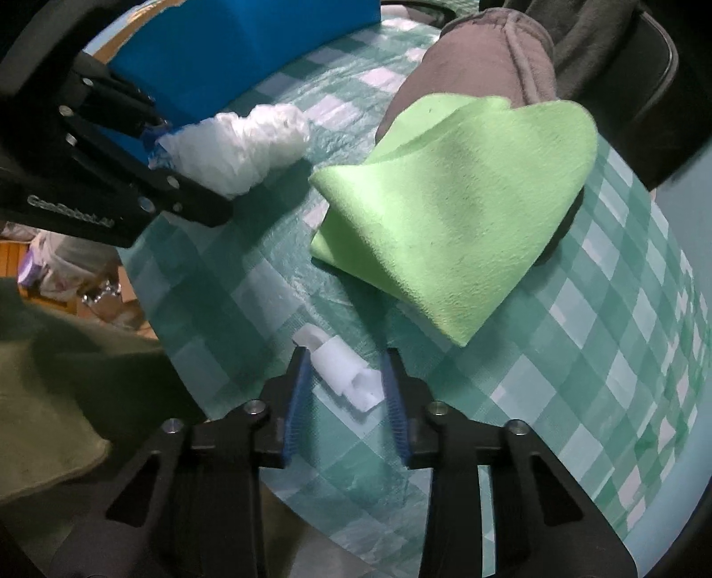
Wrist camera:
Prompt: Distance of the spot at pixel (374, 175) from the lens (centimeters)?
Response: about 10.0 centimeters

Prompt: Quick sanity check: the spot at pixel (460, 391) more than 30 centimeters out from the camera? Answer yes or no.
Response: no

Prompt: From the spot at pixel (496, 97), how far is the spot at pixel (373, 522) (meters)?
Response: about 0.195 meters

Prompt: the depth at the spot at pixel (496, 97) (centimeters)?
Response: about 6.1 centimeters

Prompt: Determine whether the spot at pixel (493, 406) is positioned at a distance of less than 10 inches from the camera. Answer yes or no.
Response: yes

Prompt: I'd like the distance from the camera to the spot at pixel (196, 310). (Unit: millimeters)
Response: about 144 millimeters

